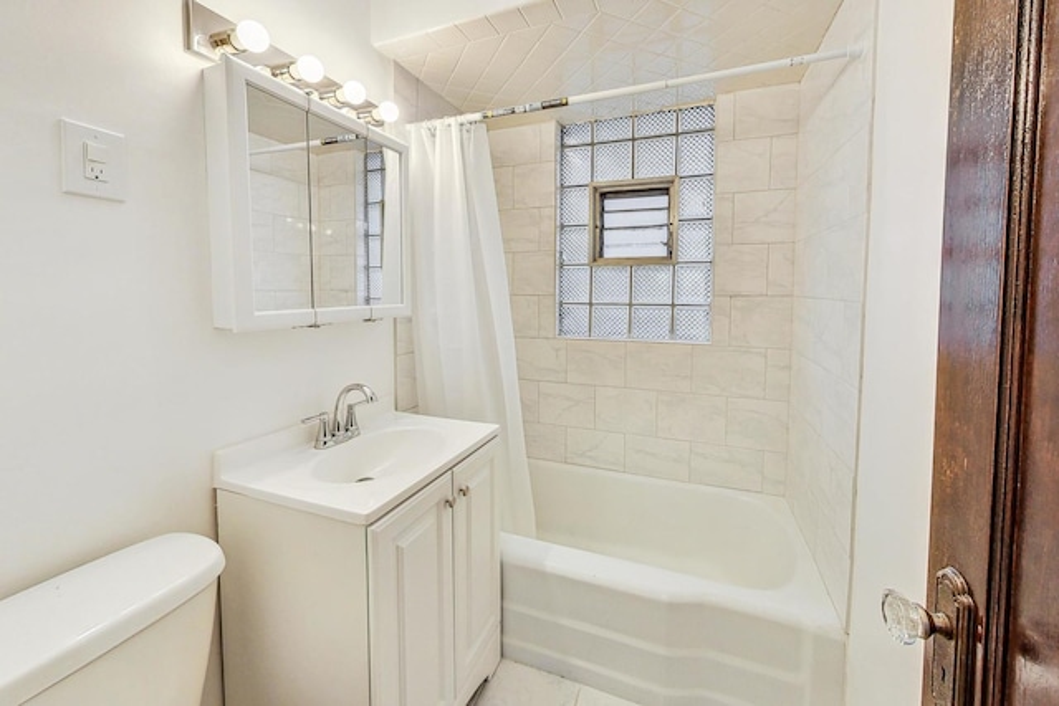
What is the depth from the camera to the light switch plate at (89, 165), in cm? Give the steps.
Edges: (92, 126), (92, 197)
True size parallel to the image plane ≈ 14.6 cm
Size in pixels = 197 − 126 = 71 px
Focal length ≈ 470 px
Distance from the camera = focal length × true size / size in pixels = 470 × 14.6 / 71 = 96.6 cm
